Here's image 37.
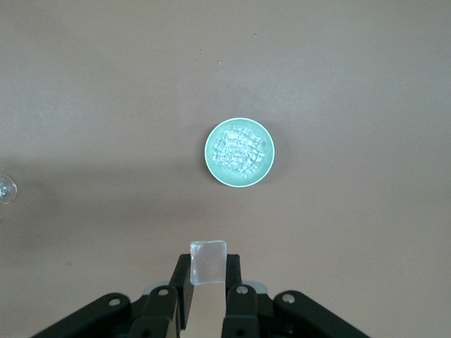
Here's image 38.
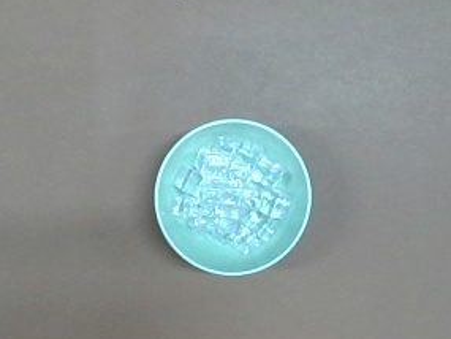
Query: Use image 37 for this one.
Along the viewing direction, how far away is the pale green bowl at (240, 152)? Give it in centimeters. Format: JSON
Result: {"value_cm": 55.7}
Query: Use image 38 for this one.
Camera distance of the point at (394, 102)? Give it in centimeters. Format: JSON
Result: {"value_cm": 58.2}
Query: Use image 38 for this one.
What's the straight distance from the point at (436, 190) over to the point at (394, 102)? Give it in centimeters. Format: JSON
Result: {"value_cm": 9.3}
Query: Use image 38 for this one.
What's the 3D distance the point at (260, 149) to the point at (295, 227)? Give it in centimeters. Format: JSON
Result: {"value_cm": 7.6}
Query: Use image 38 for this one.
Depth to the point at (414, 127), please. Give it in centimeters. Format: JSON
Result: {"value_cm": 58.3}
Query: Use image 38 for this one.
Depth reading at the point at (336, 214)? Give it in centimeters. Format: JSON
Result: {"value_cm": 58.5}
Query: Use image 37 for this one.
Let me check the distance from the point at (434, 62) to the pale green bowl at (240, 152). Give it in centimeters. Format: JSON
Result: {"value_cm": 43.2}
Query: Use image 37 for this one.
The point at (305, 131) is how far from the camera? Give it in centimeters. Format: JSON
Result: {"value_cm": 57.3}
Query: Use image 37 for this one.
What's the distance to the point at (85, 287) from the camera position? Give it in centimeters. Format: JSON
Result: {"value_cm": 63.3}
